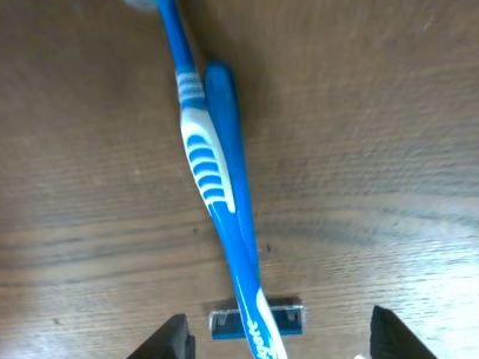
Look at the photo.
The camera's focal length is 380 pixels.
how far should the hand go to the side and up or down to be in front of the blue toothbrush
A: 0.019 m to the left and 0.040 m up
B: 0.019 m to the left and 0.040 m down
A
What forward advance puts the fingertips level with the blue toothbrush?
A: 0.186 m
B: 0.103 m
C: 0.031 m
D: 0.057 m
D
